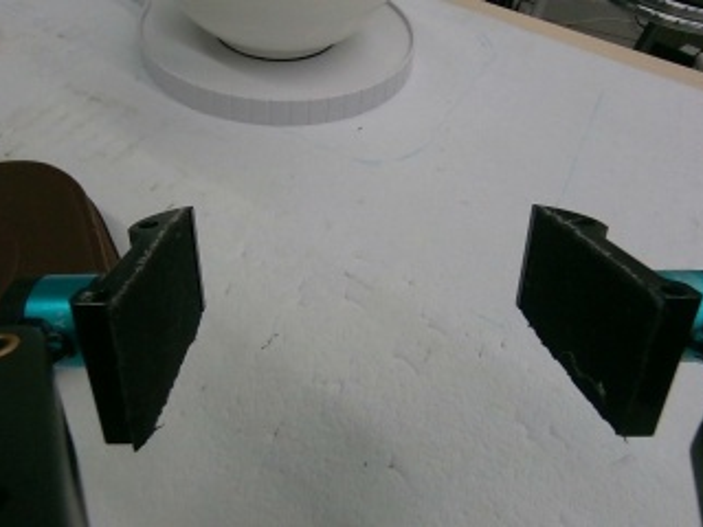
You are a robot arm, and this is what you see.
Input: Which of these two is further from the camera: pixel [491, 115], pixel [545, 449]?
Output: pixel [491, 115]
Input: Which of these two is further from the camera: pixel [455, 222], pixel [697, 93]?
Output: pixel [697, 93]
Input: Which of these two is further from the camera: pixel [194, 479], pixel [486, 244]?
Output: pixel [486, 244]
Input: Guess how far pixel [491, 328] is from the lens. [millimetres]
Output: 185
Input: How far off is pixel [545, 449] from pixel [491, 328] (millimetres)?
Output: 46
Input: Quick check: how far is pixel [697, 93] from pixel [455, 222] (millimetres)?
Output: 217
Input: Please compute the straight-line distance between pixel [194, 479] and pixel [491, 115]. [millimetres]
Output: 237
